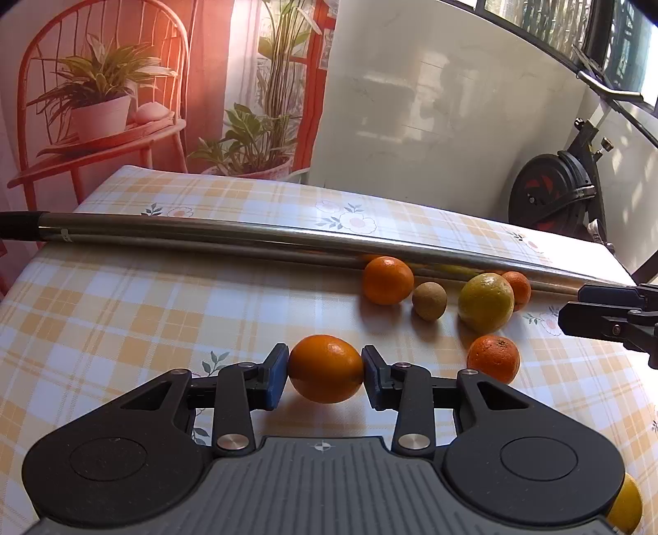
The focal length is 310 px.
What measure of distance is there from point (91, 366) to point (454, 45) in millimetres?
1421

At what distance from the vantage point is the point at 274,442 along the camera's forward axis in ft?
0.197

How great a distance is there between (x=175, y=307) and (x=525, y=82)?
1562 millimetres

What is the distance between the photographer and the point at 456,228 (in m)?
0.348

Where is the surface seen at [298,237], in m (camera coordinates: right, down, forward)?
(-0.019, -0.031, 0.233)

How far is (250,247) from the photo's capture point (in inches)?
9.04

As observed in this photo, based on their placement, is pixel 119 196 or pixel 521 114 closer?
pixel 119 196

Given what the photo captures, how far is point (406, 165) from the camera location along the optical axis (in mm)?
1290

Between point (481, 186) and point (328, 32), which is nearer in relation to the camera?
point (328, 32)

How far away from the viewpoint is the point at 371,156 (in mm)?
1258

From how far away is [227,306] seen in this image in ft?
0.670

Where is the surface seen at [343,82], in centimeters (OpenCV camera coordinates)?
(7.8, -75.8, 102.2)

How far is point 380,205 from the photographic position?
13.88 inches

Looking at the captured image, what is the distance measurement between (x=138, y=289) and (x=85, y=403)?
0.095 meters

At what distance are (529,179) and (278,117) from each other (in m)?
1.095

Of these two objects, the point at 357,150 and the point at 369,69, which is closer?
the point at 369,69

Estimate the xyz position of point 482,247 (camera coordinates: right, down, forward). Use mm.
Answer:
(186, -36, 324)

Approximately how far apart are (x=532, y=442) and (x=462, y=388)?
33 mm

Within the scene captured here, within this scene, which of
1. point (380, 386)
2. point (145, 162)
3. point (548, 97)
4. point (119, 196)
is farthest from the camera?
point (548, 97)

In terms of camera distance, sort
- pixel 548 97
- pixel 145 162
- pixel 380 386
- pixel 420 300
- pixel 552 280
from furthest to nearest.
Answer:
1. pixel 548 97
2. pixel 145 162
3. pixel 552 280
4. pixel 420 300
5. pixel 380 386

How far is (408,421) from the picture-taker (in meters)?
0.068

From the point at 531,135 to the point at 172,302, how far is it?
63.52 inches

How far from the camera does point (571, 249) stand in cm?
39.0
